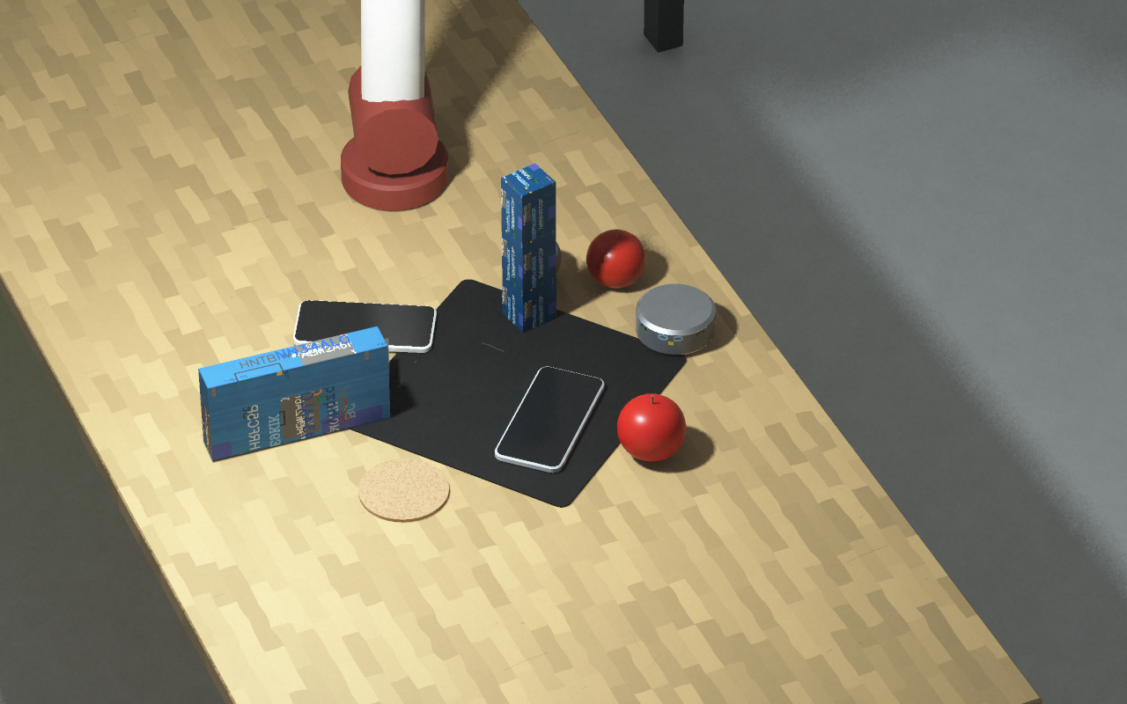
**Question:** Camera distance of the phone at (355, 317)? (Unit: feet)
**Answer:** Maybe 14.9 ft.

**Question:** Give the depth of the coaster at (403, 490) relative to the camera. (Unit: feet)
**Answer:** It's about 14.2 ft away.

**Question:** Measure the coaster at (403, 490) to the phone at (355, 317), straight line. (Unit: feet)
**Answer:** It's about 0.9 ft.

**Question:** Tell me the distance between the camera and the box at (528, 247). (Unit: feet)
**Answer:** The depth is 14.6 ft.

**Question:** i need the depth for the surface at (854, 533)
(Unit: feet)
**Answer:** Depth: 14.1 ft.

